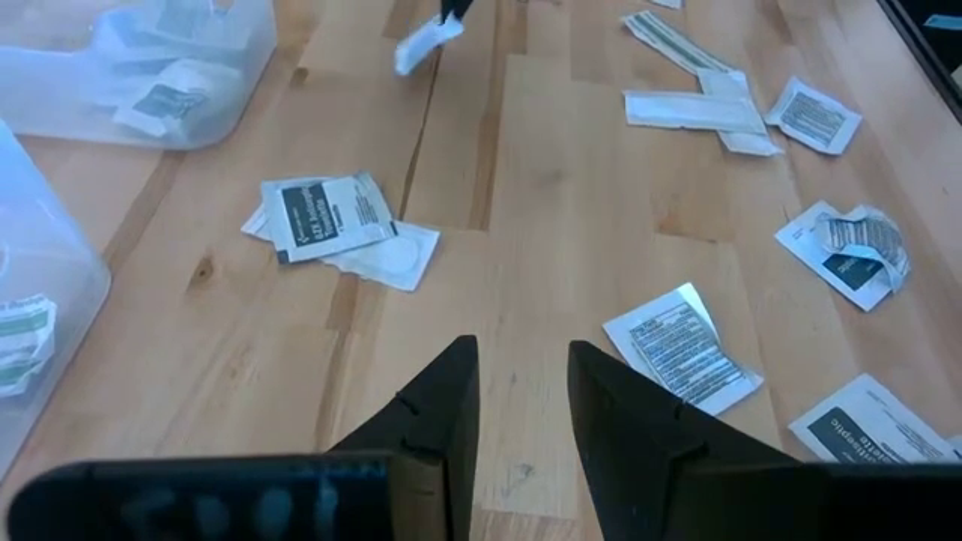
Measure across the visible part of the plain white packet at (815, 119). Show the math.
Real span ≈ 5.1 cm
Opposite edges: (779, 99), (850, 139)
Span in pixels = √((850 - 779)² + (139 - 99)²) = 81 px
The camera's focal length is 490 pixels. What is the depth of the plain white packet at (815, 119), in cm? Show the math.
Distance from the camera = focal length × real span / span in pixels = 490 × 5.1 / 81 = 30.9 cm
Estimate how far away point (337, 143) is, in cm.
27.0
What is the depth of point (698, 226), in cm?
26.1
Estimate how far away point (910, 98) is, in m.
0.345
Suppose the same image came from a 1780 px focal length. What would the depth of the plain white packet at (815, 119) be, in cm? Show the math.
Distance from the camera = focal length × real span / span in pixels = 1780 × 5.1 / 81 = 112.1 cm
